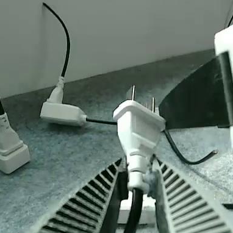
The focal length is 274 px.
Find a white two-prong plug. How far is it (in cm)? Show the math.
Pixel: (136, 125)
Endpoints: (121, 143), (160, 134)
Span in the image = √((160 - 121)² + (143 - 134)²) = 40 px
Real span ≈ 1.9 cm
Distance from the camera = focal length × real span / span in the image = 274 × 1.9 / 40 = 13.0 cm
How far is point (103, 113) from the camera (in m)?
0.386
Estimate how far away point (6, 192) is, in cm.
26.3
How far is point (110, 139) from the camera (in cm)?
33.8
